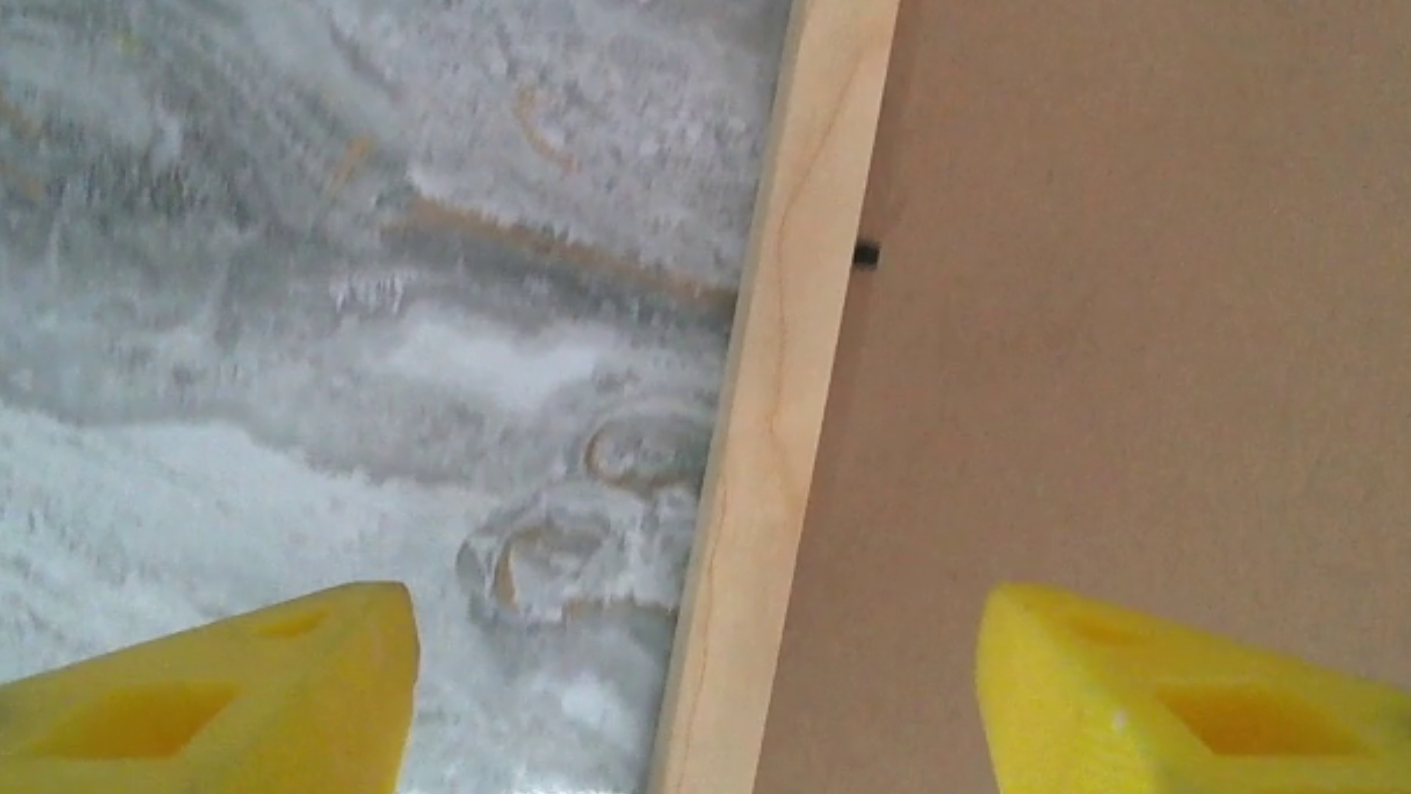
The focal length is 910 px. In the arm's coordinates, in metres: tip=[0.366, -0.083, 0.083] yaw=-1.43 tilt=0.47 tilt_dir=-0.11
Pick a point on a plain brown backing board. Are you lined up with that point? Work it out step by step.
Plain brown backing board: at (1124, 372)
Going straight down, the gripper lands at: (649, 496)
Gap right in the picture ≈ 0.089 m
Gap up in the picture ≈ 0.021 m
Picture right, in the arm's axes = (cos(yaw), sin(yaw)) = (cos(-1.43), sin(-1.43)) = (0.140, -0.990)
Picture up, in the arm's axes = (-sin(yaw), cos(yaw)) = (0.990, 0.140)
Move = gap right · picture right + gap up · picture up = 0.089 · (0.140, -0.990) + 0.021 · (0.990, 0.140) = (0.033, -0.085) m
Goal = tip + move = (0.366, -0.083) + (0.033, -0.085) = (0.399, -0.168) m
Distance to move = √(0.033² + (-0.085)²) = 0.091 m
Lined up (within 0.02 m)? 0.091 ≥ 0.02, so no
